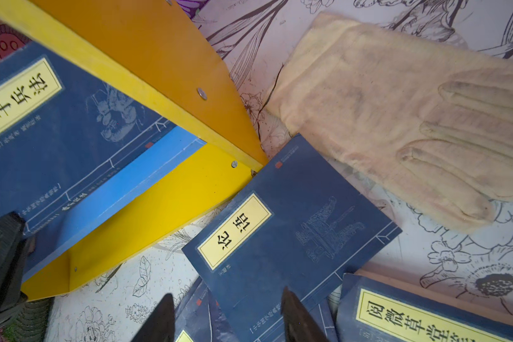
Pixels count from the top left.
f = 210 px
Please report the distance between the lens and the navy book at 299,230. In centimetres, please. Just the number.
22.3
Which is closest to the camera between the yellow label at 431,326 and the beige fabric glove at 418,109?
yellow label
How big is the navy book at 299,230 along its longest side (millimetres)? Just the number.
182
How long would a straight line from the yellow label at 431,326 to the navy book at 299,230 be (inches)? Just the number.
4.6
